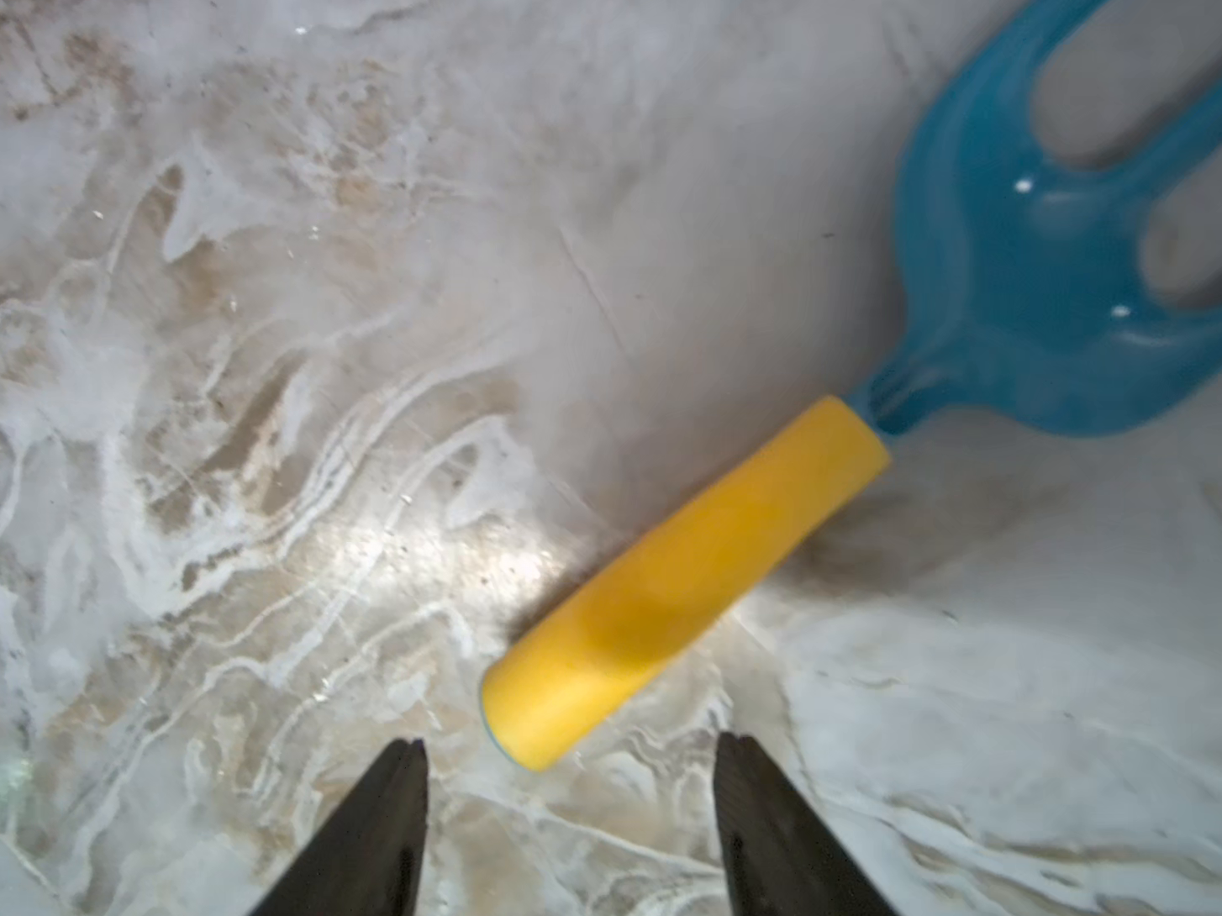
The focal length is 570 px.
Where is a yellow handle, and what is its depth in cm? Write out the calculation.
Position in the image: (594, 652)
Edge pixels: (494, 737), (864, 422)
Apparent size = √((864 - 494)² + (737 - 422)²) = 486 px
Actual size ≈ 10.0 cm
Depth = focal length × actual size / apparent size = 570 × 10.0 / 486 = 11.7 cm
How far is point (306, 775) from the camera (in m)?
0.17
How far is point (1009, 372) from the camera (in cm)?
10.9
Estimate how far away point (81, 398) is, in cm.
15.5
